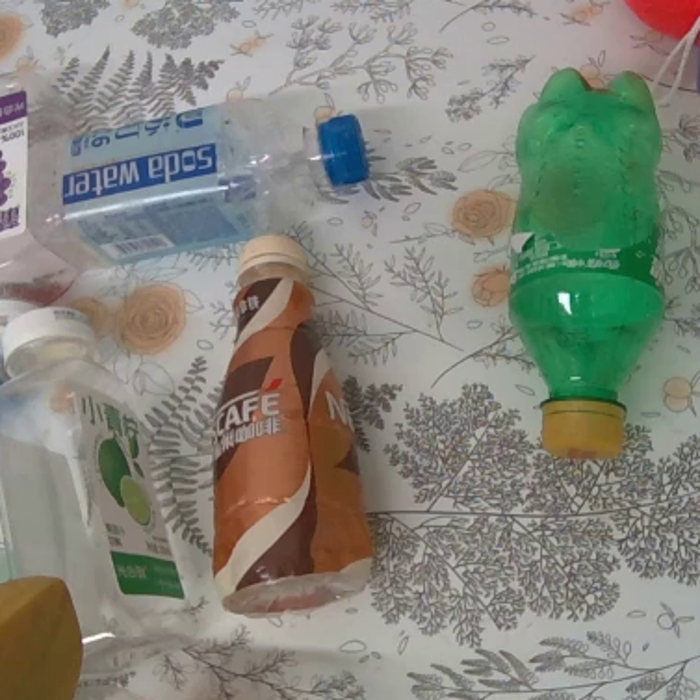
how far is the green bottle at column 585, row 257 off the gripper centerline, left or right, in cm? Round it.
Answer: 7 centimeters right, roughly.
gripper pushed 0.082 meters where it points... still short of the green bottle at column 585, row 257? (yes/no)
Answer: yes
